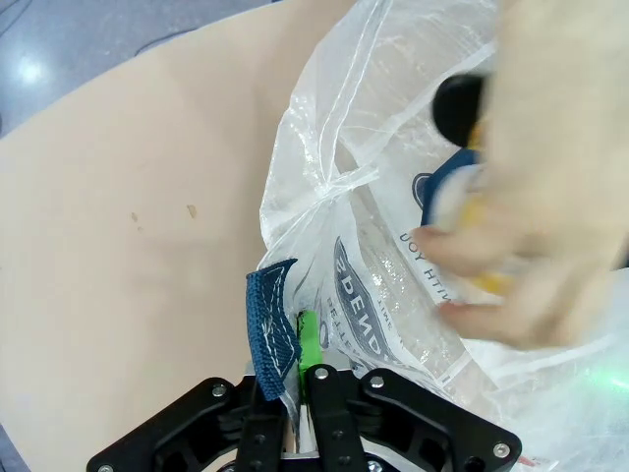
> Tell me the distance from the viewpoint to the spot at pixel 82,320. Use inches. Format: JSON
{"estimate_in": 12.0}
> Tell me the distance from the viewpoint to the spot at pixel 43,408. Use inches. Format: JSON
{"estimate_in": 11.4}
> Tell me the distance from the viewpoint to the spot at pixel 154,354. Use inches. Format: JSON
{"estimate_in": 12.4}
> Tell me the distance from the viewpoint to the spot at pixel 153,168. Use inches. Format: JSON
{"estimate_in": 12.7}
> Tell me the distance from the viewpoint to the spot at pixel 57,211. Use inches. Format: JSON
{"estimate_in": 12.0}
